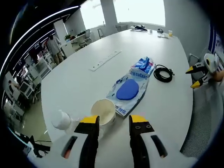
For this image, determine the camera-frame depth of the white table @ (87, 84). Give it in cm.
It's about 36.9 centimeters away.

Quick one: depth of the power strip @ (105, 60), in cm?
Around 49.7 centimeters.

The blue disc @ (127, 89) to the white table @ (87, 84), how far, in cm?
approx 20.8 centimeters

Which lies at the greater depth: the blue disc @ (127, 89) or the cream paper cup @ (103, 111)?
My answer is the blue disc.

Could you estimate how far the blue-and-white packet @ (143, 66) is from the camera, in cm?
Somewhere near 35.5 centimeters.

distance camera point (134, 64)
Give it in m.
Depth: 0.400 meters.

